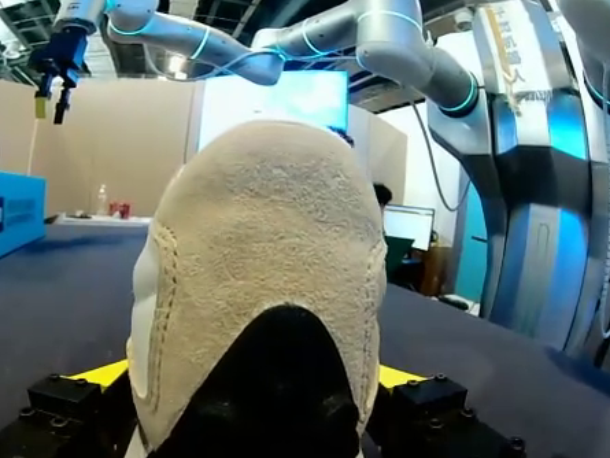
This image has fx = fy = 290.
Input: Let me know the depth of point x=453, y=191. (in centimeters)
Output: roughly 263.0 centimeters
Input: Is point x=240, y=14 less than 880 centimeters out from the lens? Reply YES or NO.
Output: YES
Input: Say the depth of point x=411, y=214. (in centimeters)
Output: roughly 252.0 centimeters
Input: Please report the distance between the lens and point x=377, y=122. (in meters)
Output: roughly 2.711 meters
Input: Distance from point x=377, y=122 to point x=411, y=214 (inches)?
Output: roughly 37.8 inches
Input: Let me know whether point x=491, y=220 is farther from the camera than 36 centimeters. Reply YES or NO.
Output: YES
